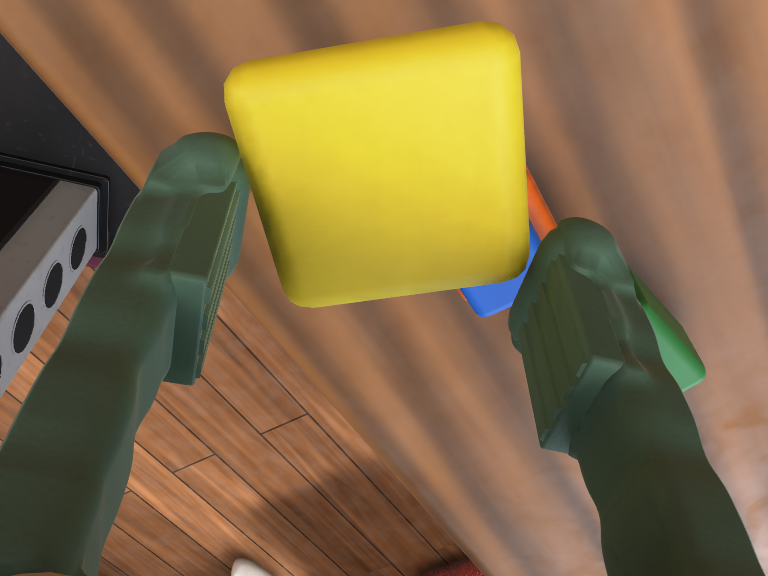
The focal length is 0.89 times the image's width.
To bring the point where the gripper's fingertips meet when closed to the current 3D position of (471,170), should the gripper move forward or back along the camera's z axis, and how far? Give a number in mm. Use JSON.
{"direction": "back", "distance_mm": 18}

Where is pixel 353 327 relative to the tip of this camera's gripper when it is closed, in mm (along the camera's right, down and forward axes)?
(-16, 28, 207)

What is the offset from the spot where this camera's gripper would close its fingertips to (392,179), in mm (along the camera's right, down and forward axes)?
(1, -11, -17)

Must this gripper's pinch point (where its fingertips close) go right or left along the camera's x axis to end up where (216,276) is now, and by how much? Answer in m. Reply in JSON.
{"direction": "left", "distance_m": 0.026}

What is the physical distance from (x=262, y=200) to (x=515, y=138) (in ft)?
0.149

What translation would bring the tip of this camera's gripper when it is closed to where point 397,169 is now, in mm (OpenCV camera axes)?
(1, -12, -18)

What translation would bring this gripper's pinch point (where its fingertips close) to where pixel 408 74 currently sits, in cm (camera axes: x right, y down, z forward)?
(0.3, -2.6, -2.7)

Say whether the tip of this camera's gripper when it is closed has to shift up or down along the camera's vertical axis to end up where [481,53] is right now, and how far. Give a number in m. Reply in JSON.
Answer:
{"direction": "up", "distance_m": 0.028}

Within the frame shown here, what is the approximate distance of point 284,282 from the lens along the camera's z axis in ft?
0.437

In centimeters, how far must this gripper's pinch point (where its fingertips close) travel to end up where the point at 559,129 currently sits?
17.3

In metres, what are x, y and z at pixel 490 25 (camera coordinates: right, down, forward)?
(0.017, -0.042, 0.108)

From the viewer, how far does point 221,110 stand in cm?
27.8

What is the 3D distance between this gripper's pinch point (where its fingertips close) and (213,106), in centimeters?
17.0

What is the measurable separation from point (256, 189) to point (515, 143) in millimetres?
46

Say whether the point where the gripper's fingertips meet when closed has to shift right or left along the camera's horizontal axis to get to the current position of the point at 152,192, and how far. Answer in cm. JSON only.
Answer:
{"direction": "left", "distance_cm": 3.9}

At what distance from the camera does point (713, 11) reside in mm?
255

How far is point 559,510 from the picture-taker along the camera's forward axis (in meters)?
0.428

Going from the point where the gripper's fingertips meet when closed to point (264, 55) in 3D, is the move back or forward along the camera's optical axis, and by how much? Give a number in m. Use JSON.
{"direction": "forward", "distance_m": 0.129}

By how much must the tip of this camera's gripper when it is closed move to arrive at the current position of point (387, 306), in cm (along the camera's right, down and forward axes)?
(0.1, 1.7, 20.0)

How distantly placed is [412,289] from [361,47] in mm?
46
